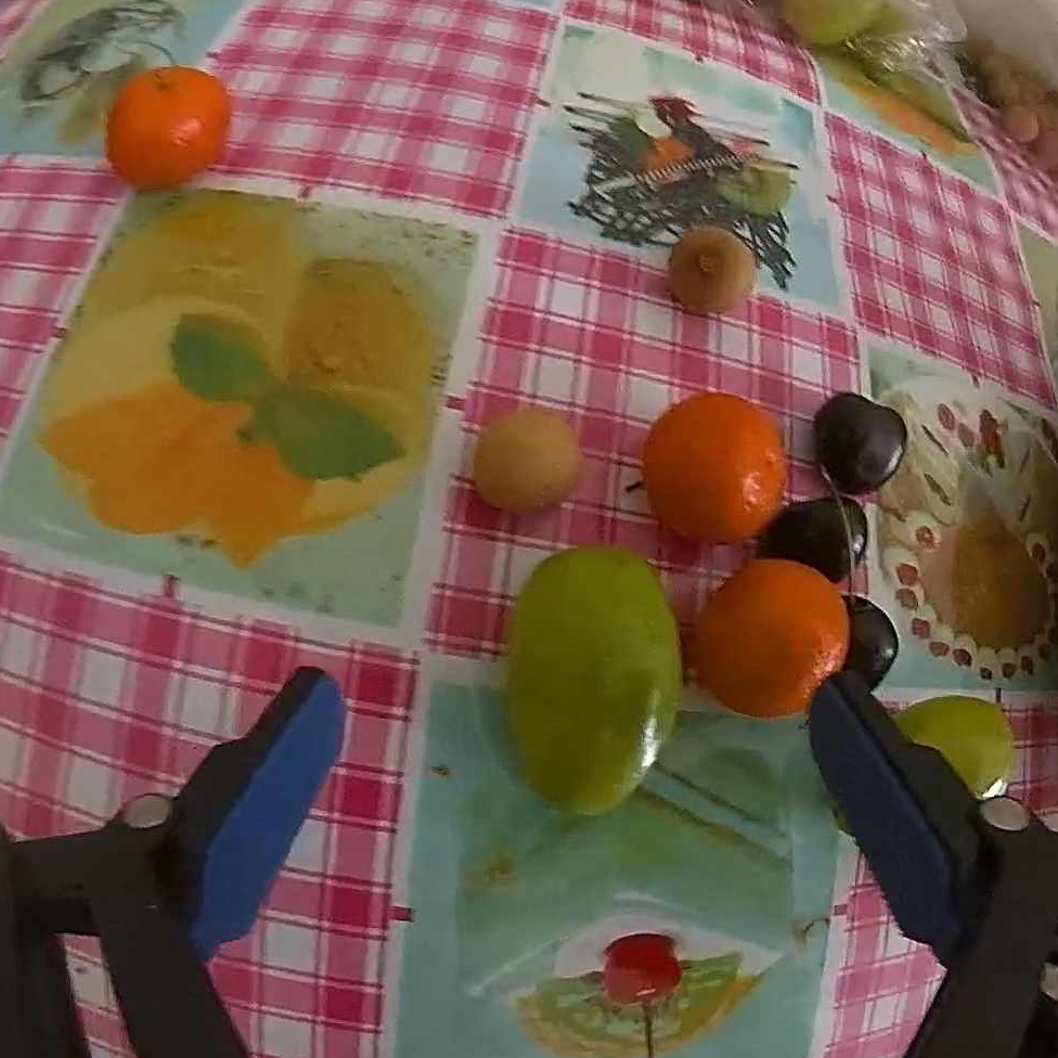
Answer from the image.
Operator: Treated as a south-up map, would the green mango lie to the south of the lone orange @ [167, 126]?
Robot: No
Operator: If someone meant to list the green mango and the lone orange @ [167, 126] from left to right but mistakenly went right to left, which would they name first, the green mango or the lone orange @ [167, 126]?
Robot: The green mango
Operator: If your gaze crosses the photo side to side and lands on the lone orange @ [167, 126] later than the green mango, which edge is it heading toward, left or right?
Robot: Left
